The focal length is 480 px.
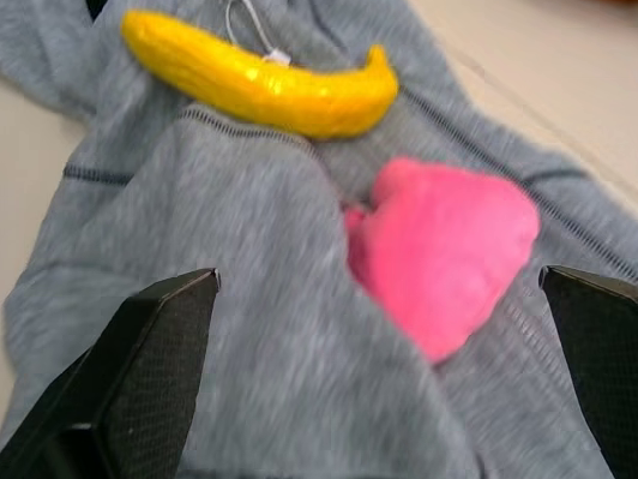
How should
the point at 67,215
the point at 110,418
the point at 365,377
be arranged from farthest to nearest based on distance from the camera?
1. the point at 67,215
2. the point at 365,377
3. the point at 110,418

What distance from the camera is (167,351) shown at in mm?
76

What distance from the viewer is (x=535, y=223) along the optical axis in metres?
0.177

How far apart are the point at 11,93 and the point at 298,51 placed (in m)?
0.165

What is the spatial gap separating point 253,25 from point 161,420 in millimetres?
215

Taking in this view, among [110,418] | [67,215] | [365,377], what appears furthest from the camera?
[67,215]

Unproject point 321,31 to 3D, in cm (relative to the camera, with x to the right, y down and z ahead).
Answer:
(0.2, -11.7, 26.6)

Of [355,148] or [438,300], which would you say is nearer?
[438,300]

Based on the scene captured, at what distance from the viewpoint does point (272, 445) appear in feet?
0.483

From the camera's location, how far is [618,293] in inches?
3.03

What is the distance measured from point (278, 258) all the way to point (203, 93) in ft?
0.277

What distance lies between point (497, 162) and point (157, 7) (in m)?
0.181

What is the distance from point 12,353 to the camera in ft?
0.640

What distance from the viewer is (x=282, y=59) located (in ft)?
0.775

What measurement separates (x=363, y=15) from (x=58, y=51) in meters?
0.171

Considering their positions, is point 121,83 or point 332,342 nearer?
point 332,342

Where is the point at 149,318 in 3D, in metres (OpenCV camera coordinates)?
(-0.026, 0.012, 0.073)

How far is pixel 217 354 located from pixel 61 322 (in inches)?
2.45

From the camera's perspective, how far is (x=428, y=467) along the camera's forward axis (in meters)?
0.143

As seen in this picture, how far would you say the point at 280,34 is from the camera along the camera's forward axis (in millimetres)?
243

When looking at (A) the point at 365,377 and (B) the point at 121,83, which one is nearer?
(A) the point at 365,377

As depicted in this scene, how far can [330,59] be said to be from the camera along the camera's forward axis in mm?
248

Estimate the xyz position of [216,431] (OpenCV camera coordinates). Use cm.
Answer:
(-3.3, 6.2, 15.4)
